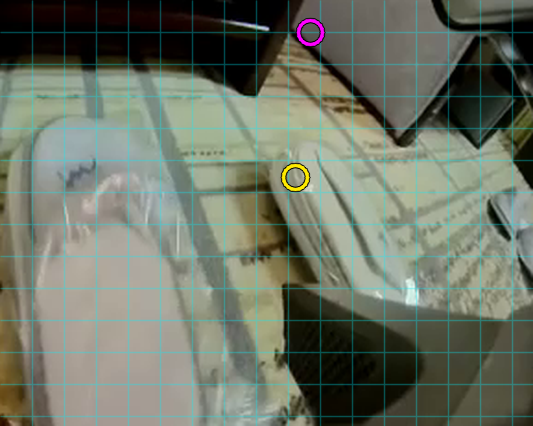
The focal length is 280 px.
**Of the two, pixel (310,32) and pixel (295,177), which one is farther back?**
pixel (310,32)

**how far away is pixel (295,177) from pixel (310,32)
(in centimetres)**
67.1 cm

